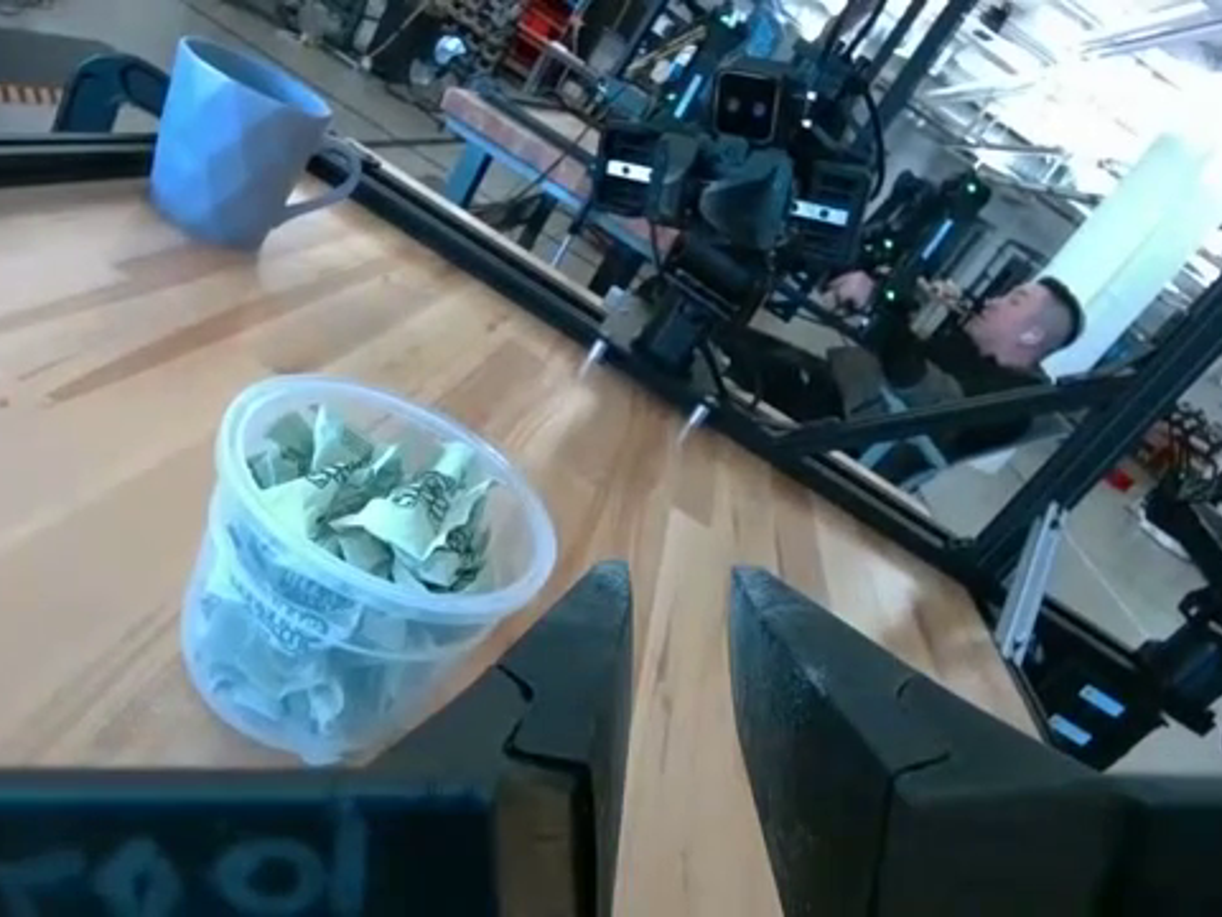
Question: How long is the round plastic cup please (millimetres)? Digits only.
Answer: 120

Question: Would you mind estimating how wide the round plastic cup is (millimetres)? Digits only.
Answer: 80

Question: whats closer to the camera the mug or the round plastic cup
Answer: round plastic cup

